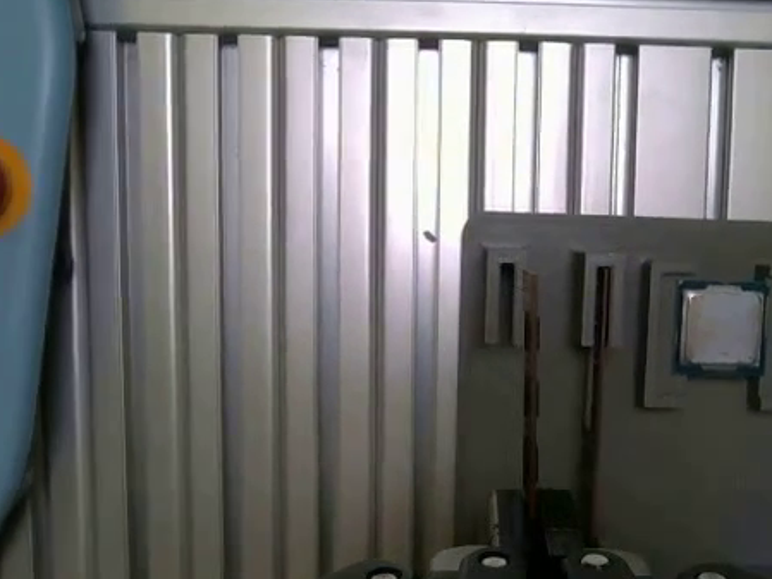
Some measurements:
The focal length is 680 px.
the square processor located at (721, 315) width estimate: 3.4 cm
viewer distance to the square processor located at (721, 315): 26.3 cm
